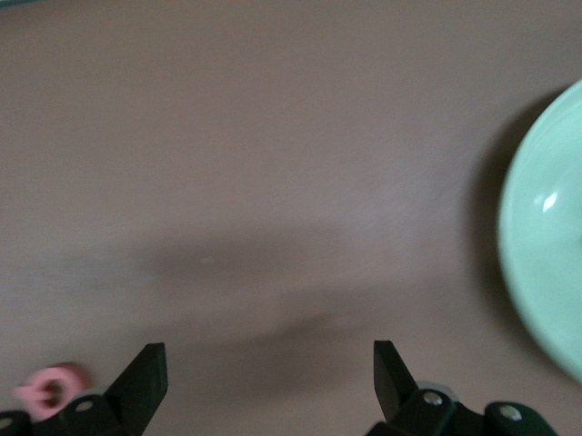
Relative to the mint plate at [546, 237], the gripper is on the left.
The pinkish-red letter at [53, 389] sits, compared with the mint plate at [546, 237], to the left in the photo.
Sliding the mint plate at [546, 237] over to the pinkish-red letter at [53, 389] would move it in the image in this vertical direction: down.
